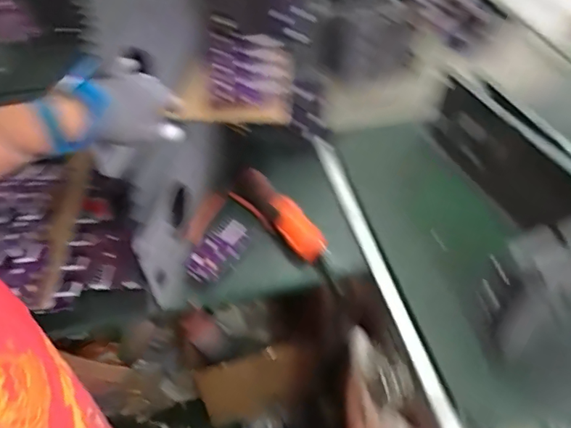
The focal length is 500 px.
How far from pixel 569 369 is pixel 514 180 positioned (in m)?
0.281

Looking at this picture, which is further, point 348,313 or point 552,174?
point 348,313

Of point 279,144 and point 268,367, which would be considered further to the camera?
point 268,367

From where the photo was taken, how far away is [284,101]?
0.794 m

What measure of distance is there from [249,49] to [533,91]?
0.808 metres

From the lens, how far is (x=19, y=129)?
0.492 meters

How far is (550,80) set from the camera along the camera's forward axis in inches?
47.82

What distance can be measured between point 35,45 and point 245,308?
88.6 centimetres

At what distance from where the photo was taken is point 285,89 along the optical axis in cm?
79.7

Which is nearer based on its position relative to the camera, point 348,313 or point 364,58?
point 348,313

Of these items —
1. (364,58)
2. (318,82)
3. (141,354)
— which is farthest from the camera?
(141,354)

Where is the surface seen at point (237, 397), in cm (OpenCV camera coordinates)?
(-12.1, 46.4, 125.3)

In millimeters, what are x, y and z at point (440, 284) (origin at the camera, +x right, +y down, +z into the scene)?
(244, 110, 784)

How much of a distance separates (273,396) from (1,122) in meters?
0.969

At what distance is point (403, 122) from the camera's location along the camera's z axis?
1027 millimetres

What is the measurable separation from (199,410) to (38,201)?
790mm

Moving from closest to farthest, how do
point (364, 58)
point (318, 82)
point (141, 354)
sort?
1. point (318, 82)
2. point (364, 58)
3. point (141, 354)

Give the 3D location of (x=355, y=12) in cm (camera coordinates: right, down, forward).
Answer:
(15.1, -43.6, 108.2)

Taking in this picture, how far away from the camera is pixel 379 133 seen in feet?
3.512

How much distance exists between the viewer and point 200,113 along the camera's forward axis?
0.780 meters

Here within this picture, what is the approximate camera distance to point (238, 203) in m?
0.851

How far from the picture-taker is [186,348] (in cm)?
109.7

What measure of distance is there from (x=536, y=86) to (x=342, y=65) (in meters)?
0.530
